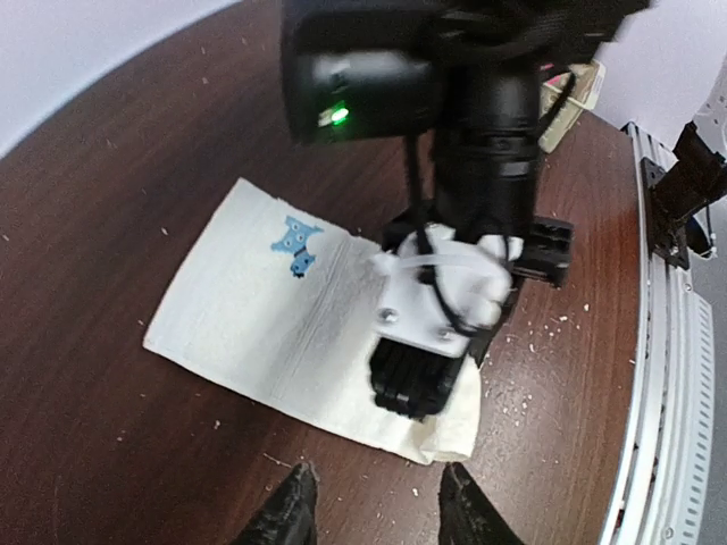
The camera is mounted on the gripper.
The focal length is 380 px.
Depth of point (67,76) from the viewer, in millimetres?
343 mm.
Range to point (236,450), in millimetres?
211 mm.
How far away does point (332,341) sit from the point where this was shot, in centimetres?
25.1 cm.
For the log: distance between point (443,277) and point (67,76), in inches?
21.5 in.
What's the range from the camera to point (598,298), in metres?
0.317 m.
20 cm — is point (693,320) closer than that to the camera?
No.
